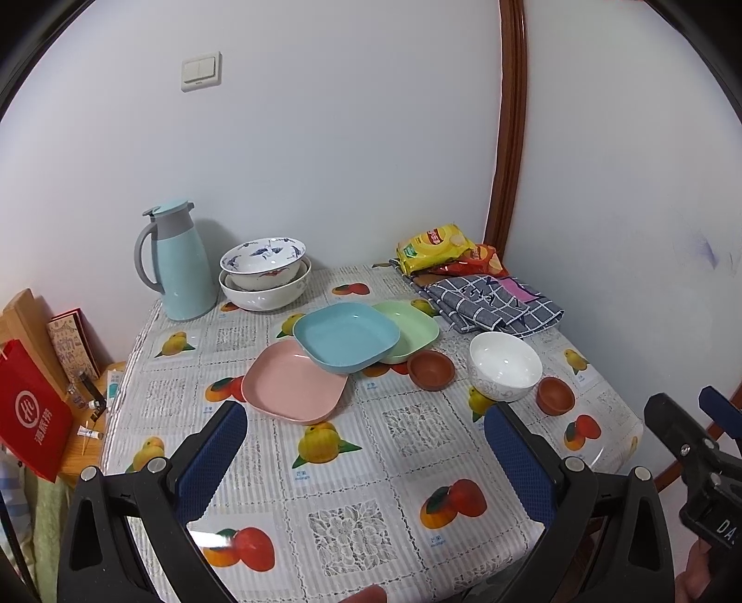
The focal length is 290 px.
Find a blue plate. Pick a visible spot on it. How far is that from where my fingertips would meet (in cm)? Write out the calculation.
Where the fingertips would meet: pixel (365, 397), depth ≈ 13.1 cm
Blue plate: pixel (348, 336), depth ≈ 44.5 cm
Forward = object depth - fingertip depth = 44.5 - 13.1 = 31.4 cm
Right of the fingertips ≈ -2.7 cm
Down from the fingertips ≈ -1.4 cm
Total distance = sqrt(forward^2 + right^2 + down^2) = sqrt(31.4^2 + (-2.7)^2 + (-1.4)^2) = 31.5 cm
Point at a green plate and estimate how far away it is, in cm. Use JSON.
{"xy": [418, 329], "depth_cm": 51.6}
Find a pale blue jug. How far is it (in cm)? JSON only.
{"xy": [184, 283], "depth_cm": 47.6}
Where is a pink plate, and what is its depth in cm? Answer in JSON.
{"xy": [284, 384], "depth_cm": 39.9}
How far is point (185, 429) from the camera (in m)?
0.318
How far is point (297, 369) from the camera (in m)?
0.419
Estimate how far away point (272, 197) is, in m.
0.577
